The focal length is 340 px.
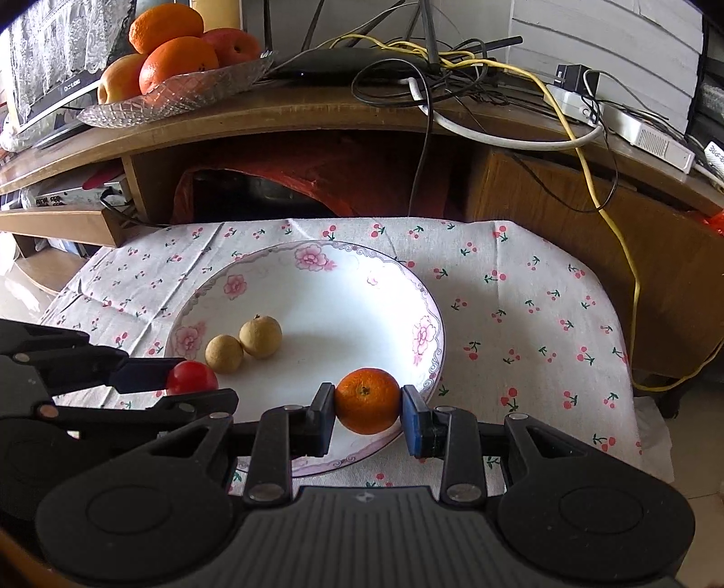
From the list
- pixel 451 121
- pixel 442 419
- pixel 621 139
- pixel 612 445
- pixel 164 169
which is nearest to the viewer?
pixel 442 419

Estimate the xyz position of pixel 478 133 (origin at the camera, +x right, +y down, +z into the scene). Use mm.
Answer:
(87, -138, 221)

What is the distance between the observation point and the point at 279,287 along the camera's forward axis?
0.864 ft

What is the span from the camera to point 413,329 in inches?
8.72

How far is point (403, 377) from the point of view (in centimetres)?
20.5

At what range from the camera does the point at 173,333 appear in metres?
0.21

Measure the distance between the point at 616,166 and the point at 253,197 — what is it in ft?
1.38

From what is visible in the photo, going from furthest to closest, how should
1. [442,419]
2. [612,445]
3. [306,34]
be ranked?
[306,34] > [612,445] > [442,419]

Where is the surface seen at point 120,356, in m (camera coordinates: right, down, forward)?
(-0.125, 0.021, 0.139)

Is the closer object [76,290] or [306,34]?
[76,290]

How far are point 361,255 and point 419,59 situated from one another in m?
0.28

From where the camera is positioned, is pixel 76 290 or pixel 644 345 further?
pixel 644 345

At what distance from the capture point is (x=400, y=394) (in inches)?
5.48

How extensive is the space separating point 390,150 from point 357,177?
0.08 meters

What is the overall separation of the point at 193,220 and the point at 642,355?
616 millimetres

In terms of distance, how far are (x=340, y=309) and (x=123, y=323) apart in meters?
0.21

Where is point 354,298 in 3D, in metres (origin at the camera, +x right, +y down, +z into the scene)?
(-0.007, -0.012, 0.256)

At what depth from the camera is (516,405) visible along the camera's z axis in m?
0.20

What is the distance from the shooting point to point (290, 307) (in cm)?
25.6

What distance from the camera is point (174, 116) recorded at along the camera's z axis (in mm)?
264

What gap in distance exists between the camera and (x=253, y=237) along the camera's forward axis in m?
0.33

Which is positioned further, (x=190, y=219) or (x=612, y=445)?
(x=190, y=219)

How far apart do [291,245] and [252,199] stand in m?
0.20
